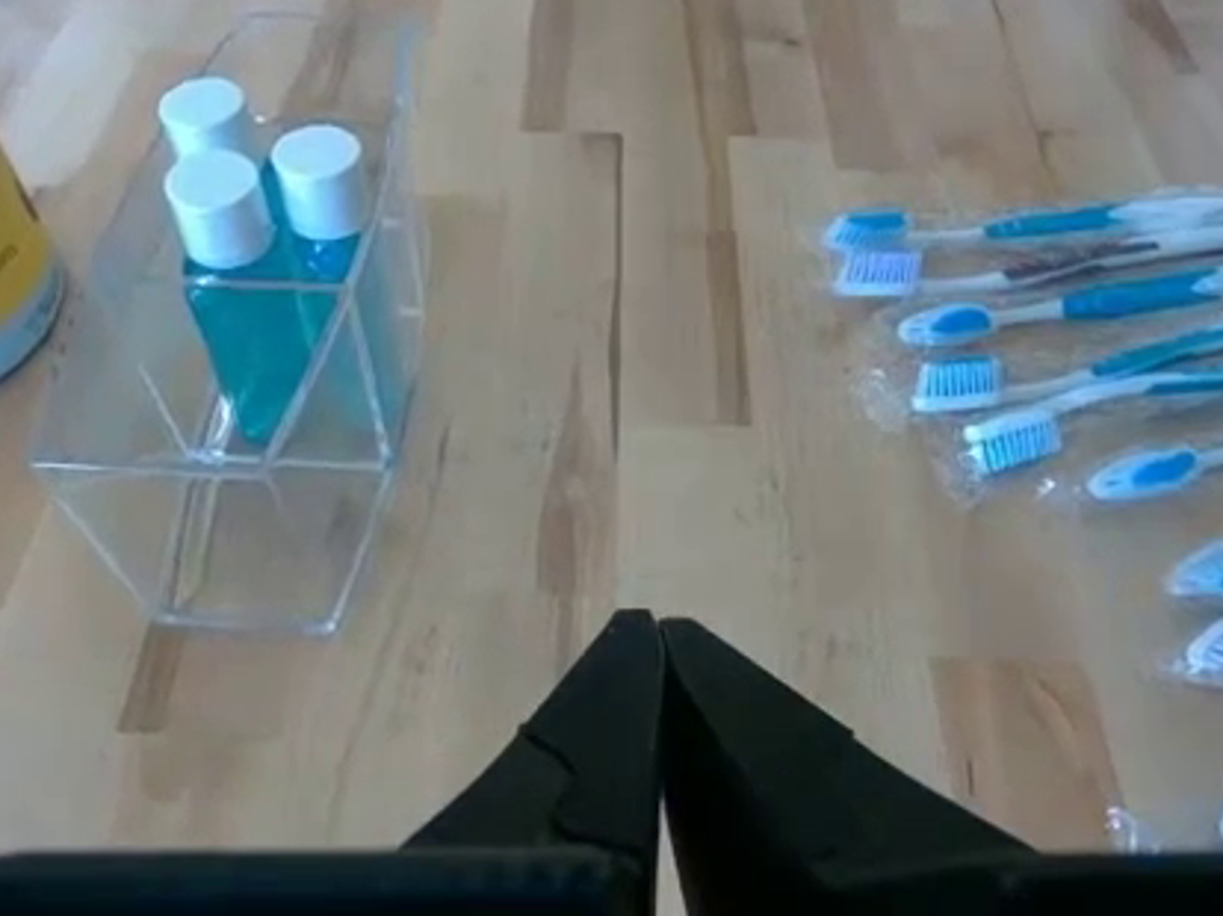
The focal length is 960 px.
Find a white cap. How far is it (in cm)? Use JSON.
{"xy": [314, 152], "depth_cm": 24.1}
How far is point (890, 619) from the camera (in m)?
0.274
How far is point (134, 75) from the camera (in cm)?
42.3
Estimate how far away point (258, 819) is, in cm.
23.9
